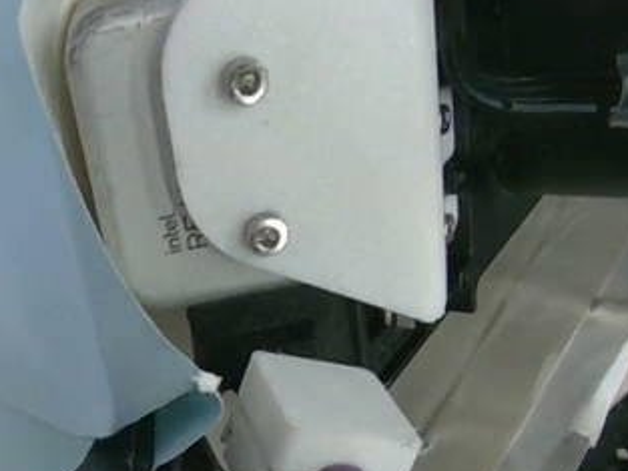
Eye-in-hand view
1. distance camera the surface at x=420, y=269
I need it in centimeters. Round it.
12 cm
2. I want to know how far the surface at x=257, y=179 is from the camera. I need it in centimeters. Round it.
11 cm
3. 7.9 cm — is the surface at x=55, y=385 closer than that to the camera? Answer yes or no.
no
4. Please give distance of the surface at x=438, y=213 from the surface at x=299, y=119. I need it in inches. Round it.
1 in
